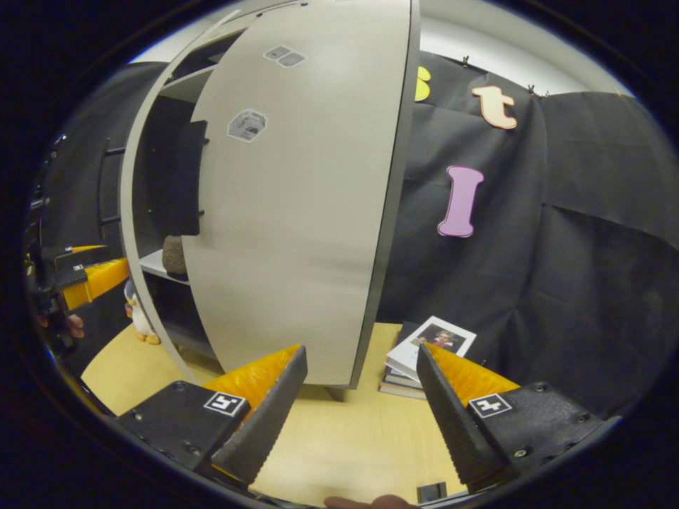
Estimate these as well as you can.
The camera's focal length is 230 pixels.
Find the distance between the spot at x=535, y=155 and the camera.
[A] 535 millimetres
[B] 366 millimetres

[A]

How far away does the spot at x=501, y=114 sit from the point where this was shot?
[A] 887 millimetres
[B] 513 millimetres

[B]

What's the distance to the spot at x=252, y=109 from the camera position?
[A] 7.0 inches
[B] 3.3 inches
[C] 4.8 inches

[A]

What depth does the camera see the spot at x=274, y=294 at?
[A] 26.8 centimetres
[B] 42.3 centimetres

[A]

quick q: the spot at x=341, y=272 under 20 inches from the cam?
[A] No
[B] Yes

[B]

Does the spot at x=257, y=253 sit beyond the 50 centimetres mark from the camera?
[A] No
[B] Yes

[A]

